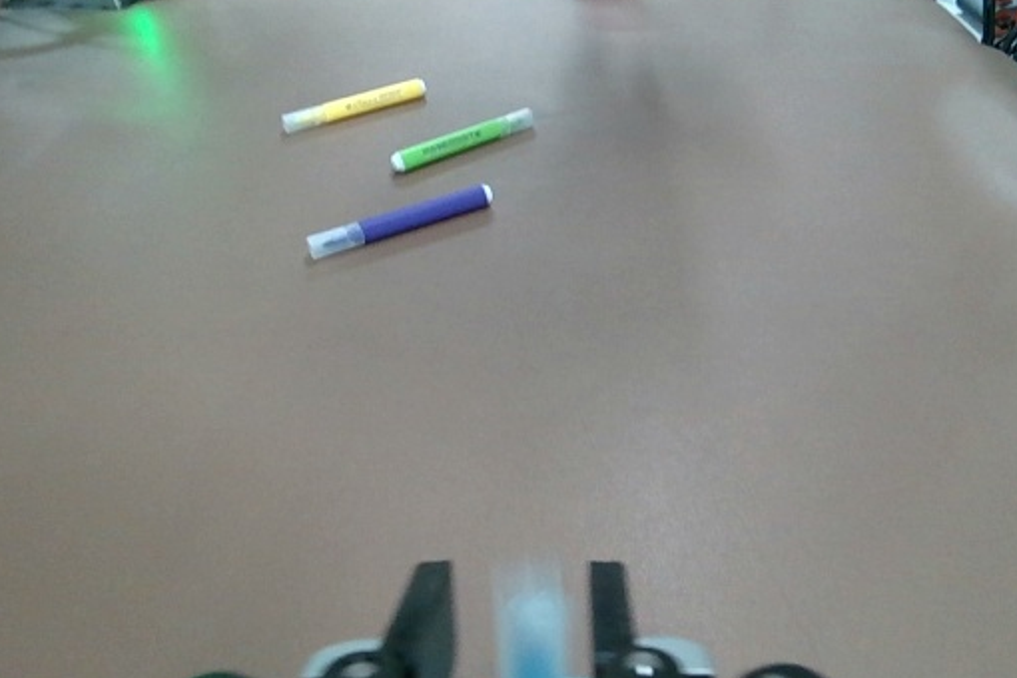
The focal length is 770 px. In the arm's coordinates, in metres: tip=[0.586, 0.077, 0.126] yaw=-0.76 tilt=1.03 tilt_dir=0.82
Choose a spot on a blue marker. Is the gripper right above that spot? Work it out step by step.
Blue marker: pixel (371, 230)
Going straight down, the gripper lands: below the picture
Error right in the picture ≈ -0.117 m
Error up in the picture ≈ 0.351 m
Picture right, in the arm's axes = (cos(yaw), sin(yaw)) = (cos(-0.76), sin(-0.76)) = (0.725, -0.689)
Picture up, in the arm's axes = (-sin(yaw), cos(yaw)) = (0.689, 0.725)
Move = error right * picture right + error up * picture up = -0.117 * (0.725, -0.689) + 0.351 * (0.689, 0.725) = (0.157, 0.335) m
Goal = tip + move = (0.586, 0.077) + (0.157, 0.335) = (0.743, 0.412) m
Distance to move = sqrt(0.157^2 + 0.335^2) = 0.370 m
Lined up (within 0.02 m)? 0.370 >= 0.02, so no
